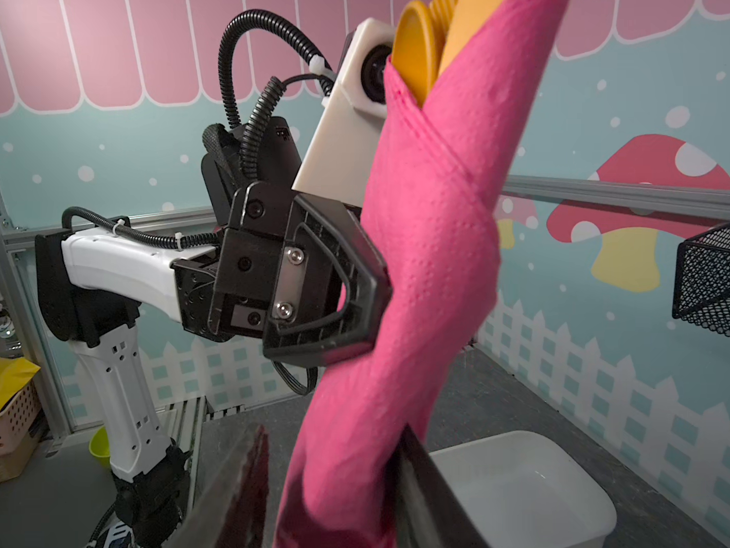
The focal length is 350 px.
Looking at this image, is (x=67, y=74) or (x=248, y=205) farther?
(x=67, y=74)

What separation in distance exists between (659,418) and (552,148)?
468 millimetres

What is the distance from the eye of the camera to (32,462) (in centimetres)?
64.0

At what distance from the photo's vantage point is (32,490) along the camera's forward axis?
0.59 meters

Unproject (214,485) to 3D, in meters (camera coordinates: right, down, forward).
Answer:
(-0.031, 0.041, 0.071)

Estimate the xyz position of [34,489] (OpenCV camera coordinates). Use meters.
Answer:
(-0.604, 0.368, 0.590)

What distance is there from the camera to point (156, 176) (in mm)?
650

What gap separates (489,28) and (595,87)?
2.300 feet

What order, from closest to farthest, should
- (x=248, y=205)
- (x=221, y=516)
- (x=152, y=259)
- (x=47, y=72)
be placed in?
1. (x=221, y=516)
2. (x=248, y=205)
3. (x=152, y=259)
4. (x=47, y=72)

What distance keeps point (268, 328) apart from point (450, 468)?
55.4cm

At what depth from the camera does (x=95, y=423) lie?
2.391ft

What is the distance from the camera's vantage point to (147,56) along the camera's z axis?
58.8 cm

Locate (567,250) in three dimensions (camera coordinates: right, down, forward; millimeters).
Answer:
(391, -47, 723)

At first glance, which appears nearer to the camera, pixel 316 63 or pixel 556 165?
pixel 316 63

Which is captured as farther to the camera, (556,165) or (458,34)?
(556,165)

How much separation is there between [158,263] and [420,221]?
0.896ft

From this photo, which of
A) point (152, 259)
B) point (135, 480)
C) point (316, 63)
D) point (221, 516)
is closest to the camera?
point (221, 516)

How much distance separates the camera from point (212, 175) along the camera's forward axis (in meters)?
0.23

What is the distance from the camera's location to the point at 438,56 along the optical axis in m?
0.08

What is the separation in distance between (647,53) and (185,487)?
969 millimetres

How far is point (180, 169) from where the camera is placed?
0.66 meters

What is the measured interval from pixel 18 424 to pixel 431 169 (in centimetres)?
90.8

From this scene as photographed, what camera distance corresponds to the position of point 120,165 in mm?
621
